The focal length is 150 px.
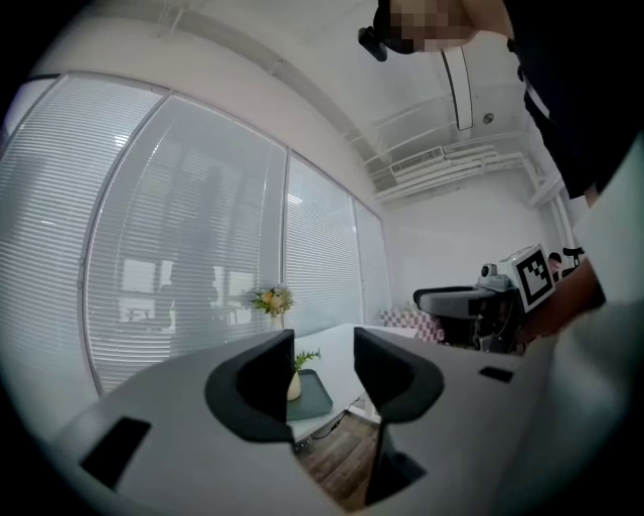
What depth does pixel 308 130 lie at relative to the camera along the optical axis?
1505 mm

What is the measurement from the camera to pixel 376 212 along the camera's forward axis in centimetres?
264.4

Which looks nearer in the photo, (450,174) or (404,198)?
(450,174)

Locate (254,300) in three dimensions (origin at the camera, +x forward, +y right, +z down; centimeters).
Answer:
(72.0, -35.3, 23.0)

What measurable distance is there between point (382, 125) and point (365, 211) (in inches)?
55.81

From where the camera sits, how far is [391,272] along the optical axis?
8.774ft

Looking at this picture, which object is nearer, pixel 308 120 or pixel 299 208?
pixel 299 208

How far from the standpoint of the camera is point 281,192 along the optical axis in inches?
43.42

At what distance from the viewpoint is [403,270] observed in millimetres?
2558

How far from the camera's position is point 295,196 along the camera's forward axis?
120.6 cm

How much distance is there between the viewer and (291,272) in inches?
41.44

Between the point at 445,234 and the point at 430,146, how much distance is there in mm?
1673

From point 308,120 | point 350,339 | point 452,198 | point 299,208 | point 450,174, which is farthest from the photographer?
point 452,198

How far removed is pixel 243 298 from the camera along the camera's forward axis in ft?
2.57

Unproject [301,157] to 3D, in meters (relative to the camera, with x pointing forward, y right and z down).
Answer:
(1.342, -0.213, -0.987)

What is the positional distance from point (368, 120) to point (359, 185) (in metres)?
1.07

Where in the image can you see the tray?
(314,398)

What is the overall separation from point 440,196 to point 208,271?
3520mm
